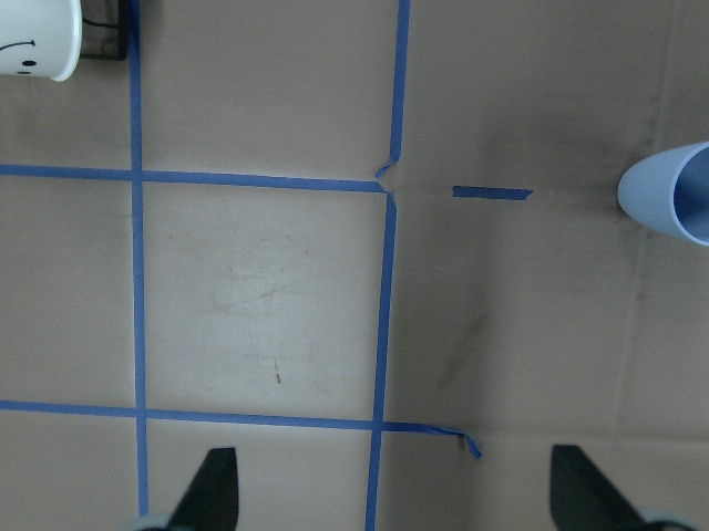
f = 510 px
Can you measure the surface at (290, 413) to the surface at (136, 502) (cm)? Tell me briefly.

The vector from the surface at (290, 413) to the surface at (136, 502) has a length of 19.5cm.

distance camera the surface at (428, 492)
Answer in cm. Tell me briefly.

In this image, the depth of the surface at (428, 492) is roughly 53.3cm.

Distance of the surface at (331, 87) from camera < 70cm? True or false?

true

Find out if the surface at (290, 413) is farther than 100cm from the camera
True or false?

false

